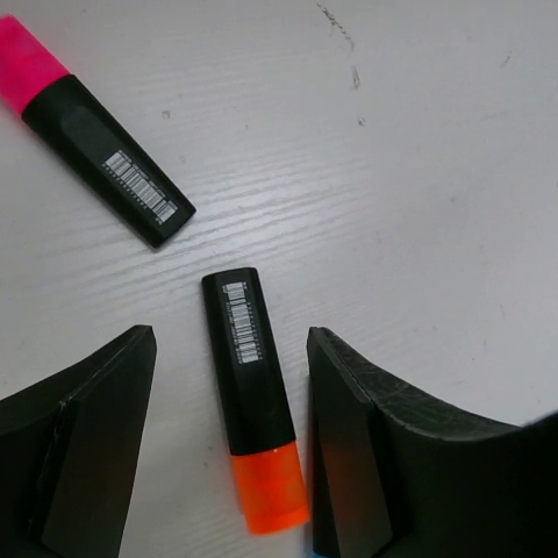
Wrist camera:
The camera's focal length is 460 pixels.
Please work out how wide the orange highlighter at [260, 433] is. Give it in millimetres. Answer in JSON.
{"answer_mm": 26}

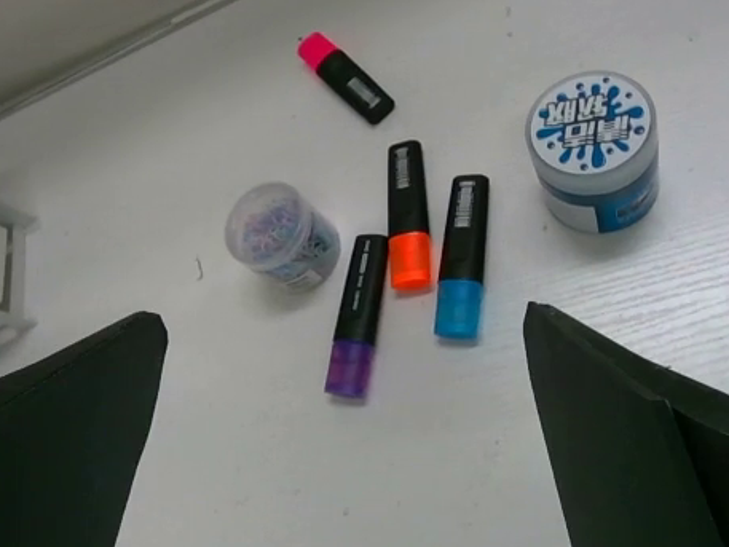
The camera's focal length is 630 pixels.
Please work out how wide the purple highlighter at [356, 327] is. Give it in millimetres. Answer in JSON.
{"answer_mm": 25}

